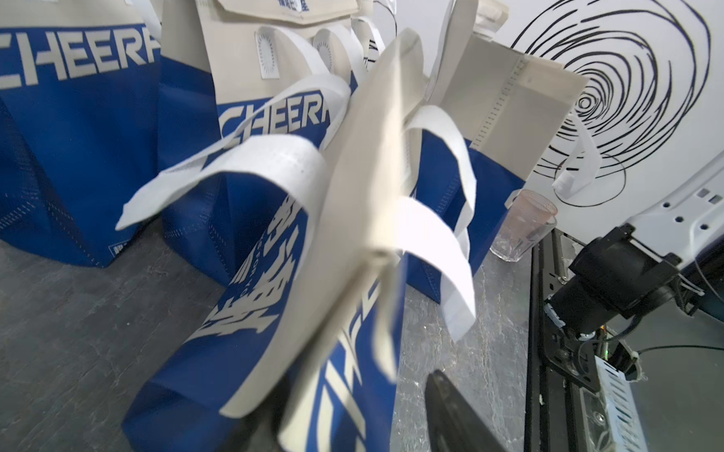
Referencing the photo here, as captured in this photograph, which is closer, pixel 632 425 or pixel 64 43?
pixel 64 43

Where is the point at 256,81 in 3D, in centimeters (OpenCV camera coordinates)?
(-8.3, -10.6, 21.5)

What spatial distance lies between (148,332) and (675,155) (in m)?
0.847

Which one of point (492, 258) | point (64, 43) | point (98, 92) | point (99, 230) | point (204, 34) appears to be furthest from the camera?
point (492, 258)

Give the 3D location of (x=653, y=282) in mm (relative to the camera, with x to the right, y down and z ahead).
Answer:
(322, 58, 311)

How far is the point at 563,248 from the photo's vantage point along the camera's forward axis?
0.596 meters

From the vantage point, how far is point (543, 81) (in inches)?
9.43

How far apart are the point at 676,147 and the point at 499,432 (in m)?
0.596

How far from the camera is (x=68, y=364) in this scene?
0.698 ft

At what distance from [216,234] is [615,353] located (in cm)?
56.3

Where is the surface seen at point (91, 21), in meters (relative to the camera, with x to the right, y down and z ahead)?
(-0.222, -0.157, 0.221)

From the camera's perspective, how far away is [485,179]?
293 mm

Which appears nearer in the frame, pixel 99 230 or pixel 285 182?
pixel 285 182

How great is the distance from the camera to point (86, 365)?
8.48 inches

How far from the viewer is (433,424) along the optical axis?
0.085m

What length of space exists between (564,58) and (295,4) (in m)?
0.547

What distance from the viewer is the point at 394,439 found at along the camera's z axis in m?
0.245

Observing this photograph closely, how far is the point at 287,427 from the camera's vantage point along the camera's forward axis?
72 mm

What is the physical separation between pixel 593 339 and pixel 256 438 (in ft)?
1.713

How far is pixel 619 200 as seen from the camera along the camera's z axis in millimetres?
586

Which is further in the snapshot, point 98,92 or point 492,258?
point 492,258

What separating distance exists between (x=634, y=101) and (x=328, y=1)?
0.584 metres

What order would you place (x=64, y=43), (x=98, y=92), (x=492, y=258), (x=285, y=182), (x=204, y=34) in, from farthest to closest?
1. (x=492, y=258)
2. (x=98, y=92)
3. (x=64, y=43)
4. (x=204, y=34)
5. (x=285, y=182)
